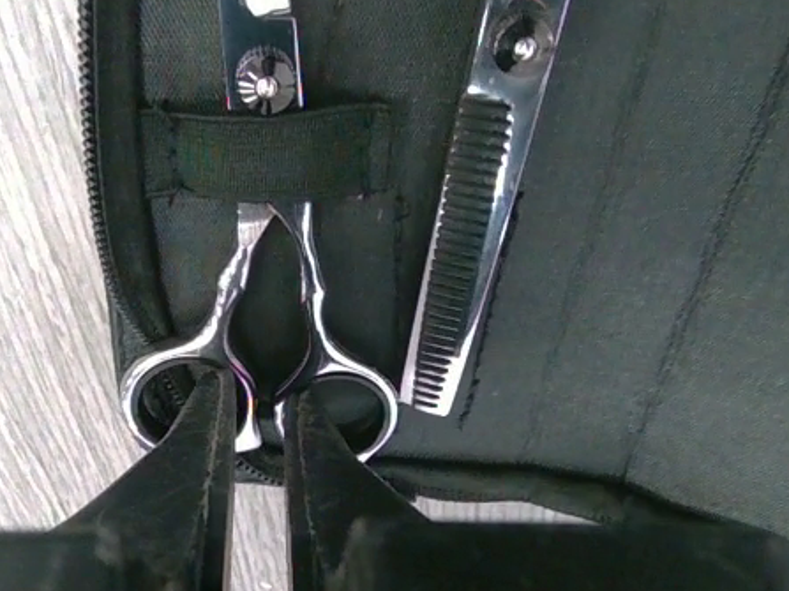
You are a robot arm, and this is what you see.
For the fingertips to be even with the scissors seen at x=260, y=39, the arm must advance 0.022 m.
